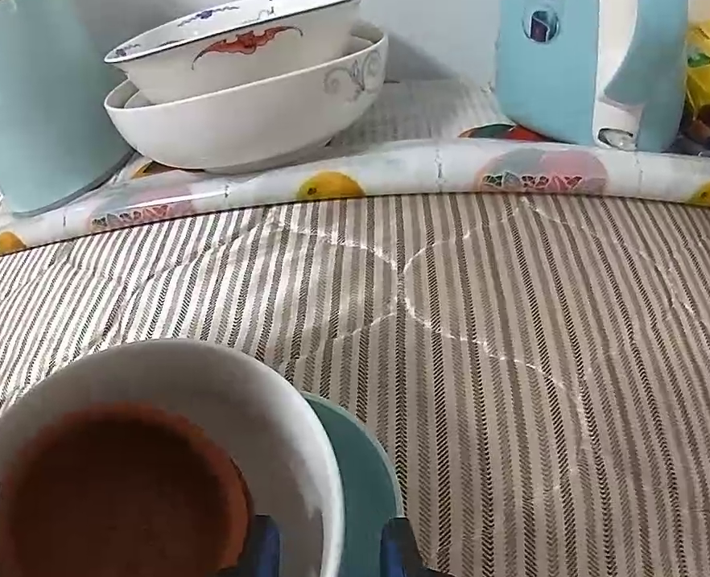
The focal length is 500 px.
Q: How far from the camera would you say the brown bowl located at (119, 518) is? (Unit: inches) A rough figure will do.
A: ~4 in
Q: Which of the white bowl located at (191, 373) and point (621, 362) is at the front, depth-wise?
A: the white bowl located at (191, 373)
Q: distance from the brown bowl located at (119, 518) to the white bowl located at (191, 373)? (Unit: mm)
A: ~46 mm
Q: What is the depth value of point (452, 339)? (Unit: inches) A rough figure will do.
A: ~9 in
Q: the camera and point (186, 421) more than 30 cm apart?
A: no
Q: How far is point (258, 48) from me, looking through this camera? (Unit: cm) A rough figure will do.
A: ~25 cm
